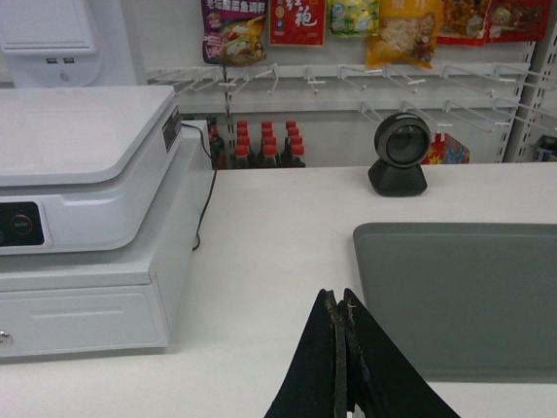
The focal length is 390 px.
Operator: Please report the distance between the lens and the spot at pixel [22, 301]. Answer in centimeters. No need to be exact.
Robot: 34 cm
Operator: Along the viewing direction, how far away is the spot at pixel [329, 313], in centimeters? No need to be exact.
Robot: 9 cm
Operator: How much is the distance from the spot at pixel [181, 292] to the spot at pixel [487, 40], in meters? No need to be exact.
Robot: 1.06 m
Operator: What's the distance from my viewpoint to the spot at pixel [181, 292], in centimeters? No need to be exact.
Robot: 44 cm
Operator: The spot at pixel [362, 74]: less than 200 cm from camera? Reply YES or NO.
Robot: YES
